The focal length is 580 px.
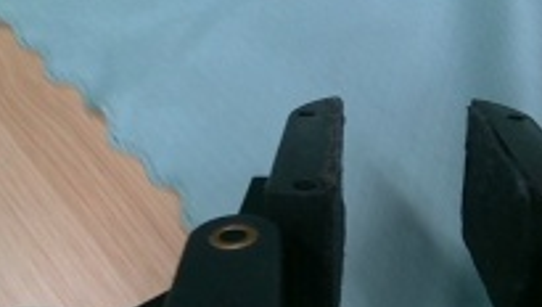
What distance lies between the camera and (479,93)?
5.17 inches

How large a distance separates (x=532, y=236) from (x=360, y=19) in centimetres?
8.9

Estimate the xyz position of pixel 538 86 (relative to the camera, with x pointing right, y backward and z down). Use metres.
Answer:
(0.064, -0.130, -0.016)

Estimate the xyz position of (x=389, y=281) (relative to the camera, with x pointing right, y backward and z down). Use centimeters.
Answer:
(2.4, -11.6, 2.6)

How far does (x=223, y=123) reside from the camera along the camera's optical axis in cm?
13.8

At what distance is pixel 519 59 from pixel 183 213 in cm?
8.7

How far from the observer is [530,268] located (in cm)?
7.1

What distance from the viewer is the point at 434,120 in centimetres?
13.0

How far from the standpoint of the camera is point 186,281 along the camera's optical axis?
64 mm

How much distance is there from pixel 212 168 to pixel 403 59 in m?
0.053

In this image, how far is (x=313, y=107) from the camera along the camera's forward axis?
0.096 m

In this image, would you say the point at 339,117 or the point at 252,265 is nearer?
the point at 252,265

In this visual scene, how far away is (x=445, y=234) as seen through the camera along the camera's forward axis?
118mm

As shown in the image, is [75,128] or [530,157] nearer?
[530,157]

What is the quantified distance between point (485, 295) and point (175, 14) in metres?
0.102

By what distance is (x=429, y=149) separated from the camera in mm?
127

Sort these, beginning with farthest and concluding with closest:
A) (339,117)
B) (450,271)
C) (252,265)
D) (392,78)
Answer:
1. (392,78)
2. (450,271)
3. (339,117)
4. (252,265)

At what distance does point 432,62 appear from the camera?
137 millimetres

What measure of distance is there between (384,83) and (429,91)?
0.43 inches

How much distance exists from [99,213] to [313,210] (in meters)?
0.073

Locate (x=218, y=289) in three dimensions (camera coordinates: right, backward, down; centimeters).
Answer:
(-0.5, -6.2, 1.4)

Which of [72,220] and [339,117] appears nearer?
[339,117]

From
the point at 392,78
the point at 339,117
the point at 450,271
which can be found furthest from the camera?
the point at 392,78
